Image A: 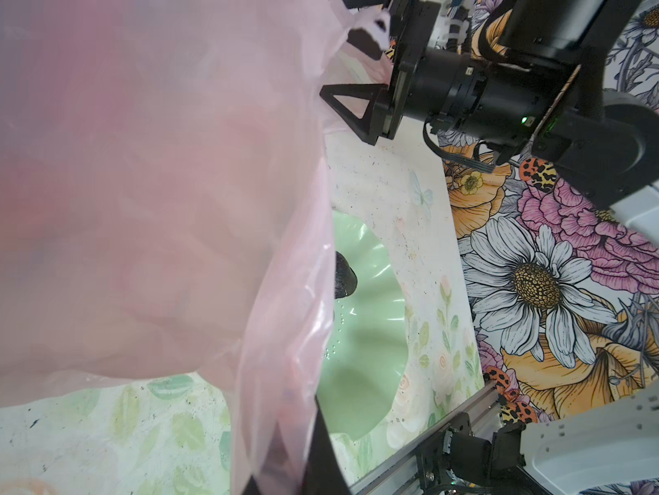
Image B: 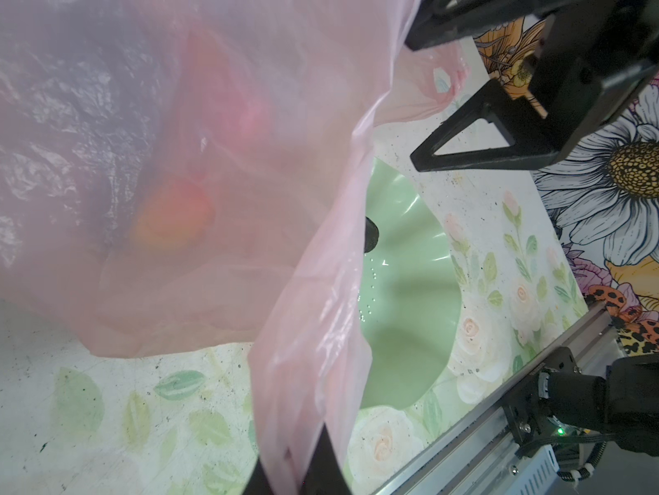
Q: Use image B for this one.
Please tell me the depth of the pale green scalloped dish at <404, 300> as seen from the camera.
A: Roughly 33.0 cm.
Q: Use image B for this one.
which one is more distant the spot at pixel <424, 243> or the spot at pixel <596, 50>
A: The spot at pixel <424, 243>.
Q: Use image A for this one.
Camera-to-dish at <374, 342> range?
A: Roughly 38.7 cm.
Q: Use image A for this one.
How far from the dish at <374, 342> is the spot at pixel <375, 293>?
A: Roughly 6.1 cm.
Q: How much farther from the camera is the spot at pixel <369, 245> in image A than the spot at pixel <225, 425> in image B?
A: 15.6 cm.
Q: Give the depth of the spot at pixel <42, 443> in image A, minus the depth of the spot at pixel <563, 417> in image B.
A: -25.7 cm.
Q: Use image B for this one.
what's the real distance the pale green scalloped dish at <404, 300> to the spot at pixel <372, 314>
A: Roughly 4.0 cm.
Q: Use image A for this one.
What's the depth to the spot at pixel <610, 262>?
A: Roughly 65.3 cm.
